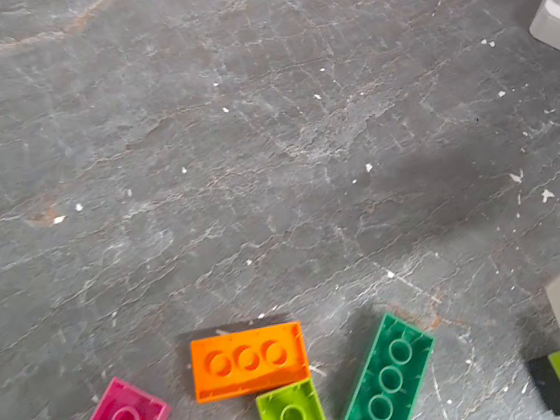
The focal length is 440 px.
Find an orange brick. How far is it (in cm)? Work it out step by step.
Position in the image: (258, 359)
Edge pixels: (193, 373), (305, 351)
Apparent size = sqrt((305 - 193)**2 + (373 - 351)**2) = 114 px
True size ~ 6.4 cm
Depth = focal length * true size / apparent size = 440 * 6.4 / 114 = 24.7 cm
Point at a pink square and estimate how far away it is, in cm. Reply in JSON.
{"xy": [128, 419], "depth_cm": 22.7}
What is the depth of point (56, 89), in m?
0.323
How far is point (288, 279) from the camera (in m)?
0.279
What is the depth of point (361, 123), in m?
0.330
